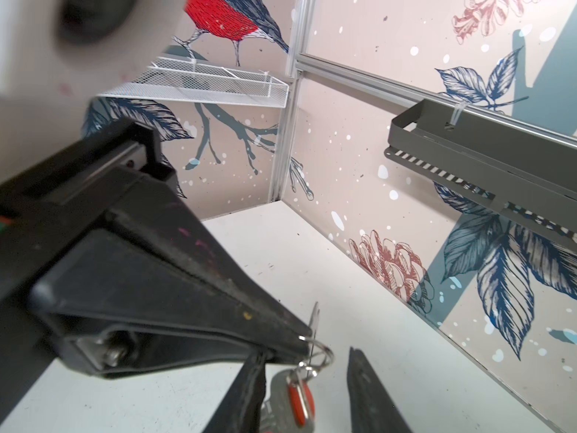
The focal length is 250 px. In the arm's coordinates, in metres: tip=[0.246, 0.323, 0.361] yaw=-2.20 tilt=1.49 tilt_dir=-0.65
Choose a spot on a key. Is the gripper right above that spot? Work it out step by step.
Key: pixel (286, 427)
Where the gripper would land: (304, 361)
Error right in the picture: about -0.001 m
Error up in the picture: about -0.008 m
Picture right, in the arm's axes = (cos(yaw), sin(yaw)) = (cos(-2.20), sin(-2.20)) = (-0.589, -0.808)
Picture up, in the arm's axes = (-sin(yaw), cos(yaw)) = (0.808, -0.589)
Move = error right * picture right + error up * picture up = -0.001 * (-0.589, -0.808) + (-0.008) * (0.808, -0.589) = (-0.006, 0.006) m
Goal = tip + move = (0.246, 0.323) + (-0.006, 0.006) = (0.240, 0.329) m
Distance to move = sqrt((-0.006)^2 + 0.006^2) = 0.008 m
Lined up (within 0.02 m)? 0.008 < 0.02, so yes
